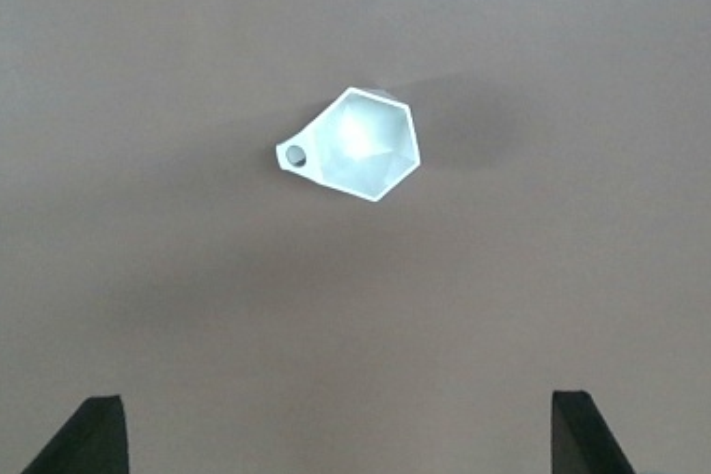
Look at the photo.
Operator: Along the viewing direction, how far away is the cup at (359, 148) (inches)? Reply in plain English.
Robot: The cup at (359, 148) lies at roughly 24.5 inches from the camera.
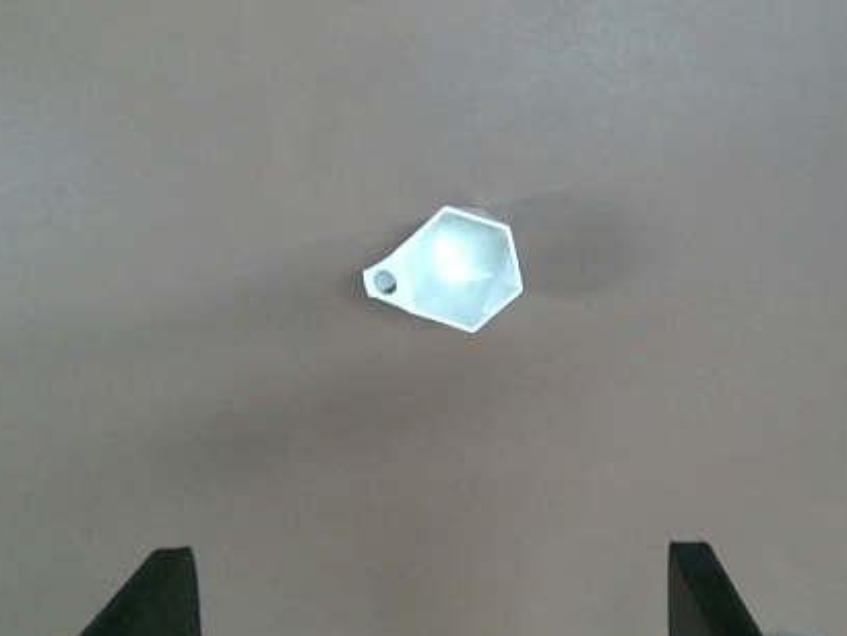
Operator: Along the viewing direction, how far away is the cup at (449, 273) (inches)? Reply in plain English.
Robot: The cup at (449, 273) lies at roughly 24.4 inches from the camera.
